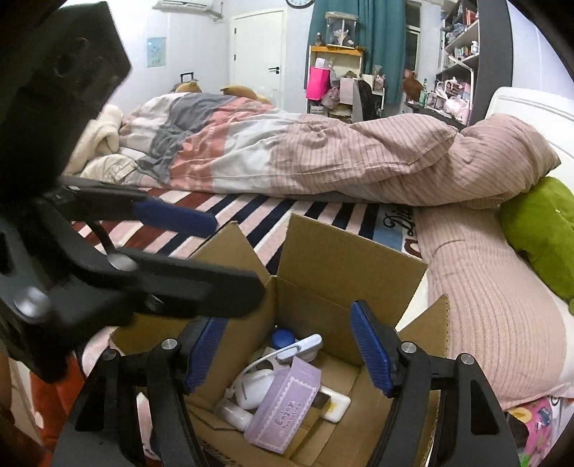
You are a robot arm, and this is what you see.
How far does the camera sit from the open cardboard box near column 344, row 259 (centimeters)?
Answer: 18.3 centimeters
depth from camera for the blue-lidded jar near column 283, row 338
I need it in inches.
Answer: 10.0 inches
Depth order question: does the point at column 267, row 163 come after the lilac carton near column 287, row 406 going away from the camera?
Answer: Yes
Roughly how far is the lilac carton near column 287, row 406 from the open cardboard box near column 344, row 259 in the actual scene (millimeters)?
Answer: 148 millimeters
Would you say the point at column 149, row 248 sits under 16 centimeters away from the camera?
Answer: No
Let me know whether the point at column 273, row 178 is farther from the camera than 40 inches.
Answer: No
